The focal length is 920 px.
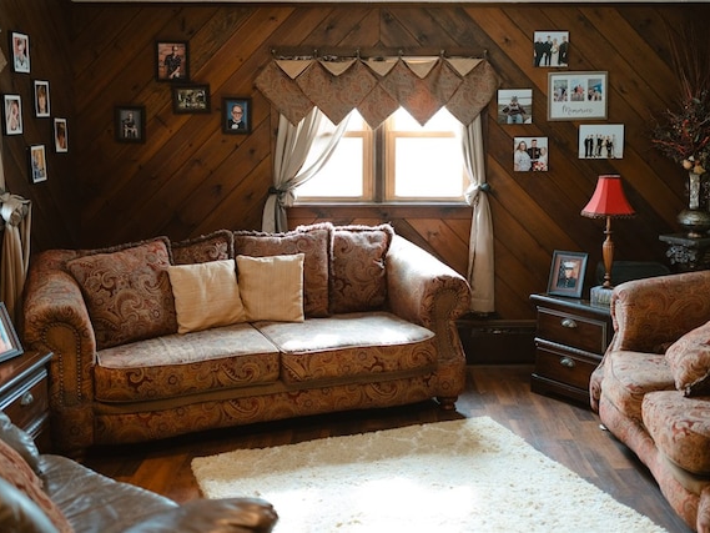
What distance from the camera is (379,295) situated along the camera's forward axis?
17.1 feet

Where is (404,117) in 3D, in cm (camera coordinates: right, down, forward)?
(31, -91, 569)

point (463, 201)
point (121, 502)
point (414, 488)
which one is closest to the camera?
point (121, 502)

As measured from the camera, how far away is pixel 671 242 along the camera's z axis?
17.3ft

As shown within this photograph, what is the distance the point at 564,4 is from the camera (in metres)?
5.44

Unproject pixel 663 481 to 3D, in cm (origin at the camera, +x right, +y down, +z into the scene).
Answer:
(120, 84, 359)

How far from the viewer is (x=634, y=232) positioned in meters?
5.65

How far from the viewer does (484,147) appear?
18.3ft

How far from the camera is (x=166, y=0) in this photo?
539 cm

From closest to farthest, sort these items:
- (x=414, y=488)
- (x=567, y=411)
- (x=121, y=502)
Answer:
(x=121, y=502), (x=414, y=488), (x=567, y=411)

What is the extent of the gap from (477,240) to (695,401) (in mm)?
2226

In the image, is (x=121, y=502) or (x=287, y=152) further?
(x=287, y=152)

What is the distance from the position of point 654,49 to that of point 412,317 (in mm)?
2236

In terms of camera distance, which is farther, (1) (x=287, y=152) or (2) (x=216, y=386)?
(1) (x=287, y=152)

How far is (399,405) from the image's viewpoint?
468 centimetres

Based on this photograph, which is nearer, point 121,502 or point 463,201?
point 121,502

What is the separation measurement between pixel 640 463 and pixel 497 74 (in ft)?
8.24

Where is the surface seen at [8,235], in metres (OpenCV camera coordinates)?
(-1.64, -0.15, 4.40)

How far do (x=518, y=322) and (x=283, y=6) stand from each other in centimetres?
238

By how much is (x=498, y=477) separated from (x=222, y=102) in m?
2.83

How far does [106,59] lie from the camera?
5.46 m

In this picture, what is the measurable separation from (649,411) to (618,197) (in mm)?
1610

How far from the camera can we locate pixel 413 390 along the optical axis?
15.3ft
